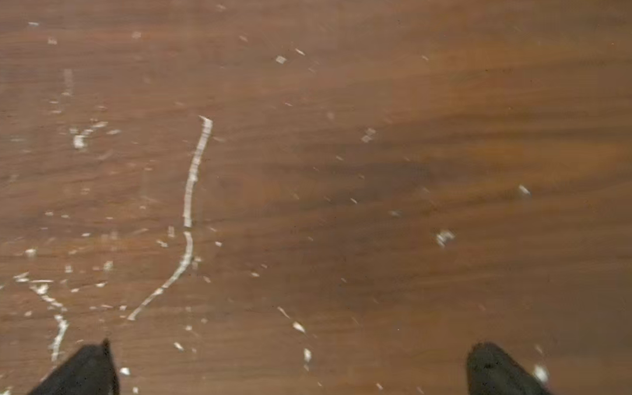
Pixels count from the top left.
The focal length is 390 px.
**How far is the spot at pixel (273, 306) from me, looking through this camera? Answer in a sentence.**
It's roughly 22.1 centimetres from the lens.

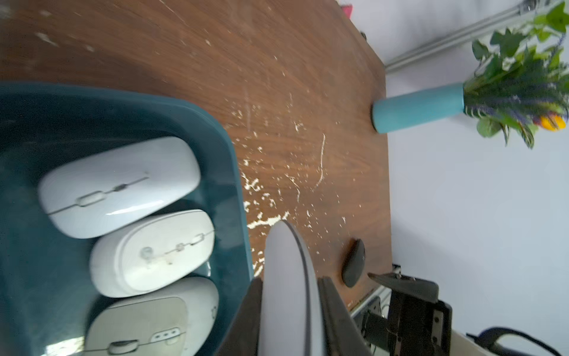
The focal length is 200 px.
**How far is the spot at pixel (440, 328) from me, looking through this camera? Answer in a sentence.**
It's roughly 22.6 centimetres from the lens.

